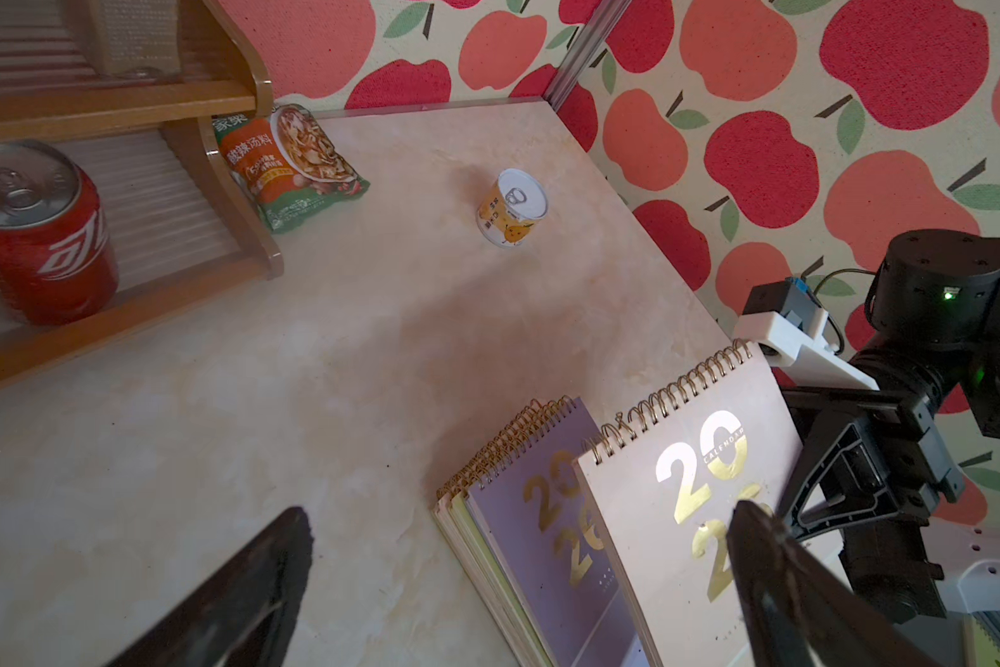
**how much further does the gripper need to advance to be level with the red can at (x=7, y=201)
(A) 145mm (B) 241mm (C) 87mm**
A

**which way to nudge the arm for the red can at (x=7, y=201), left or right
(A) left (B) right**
A

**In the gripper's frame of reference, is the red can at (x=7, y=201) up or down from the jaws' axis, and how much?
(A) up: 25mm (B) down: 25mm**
A

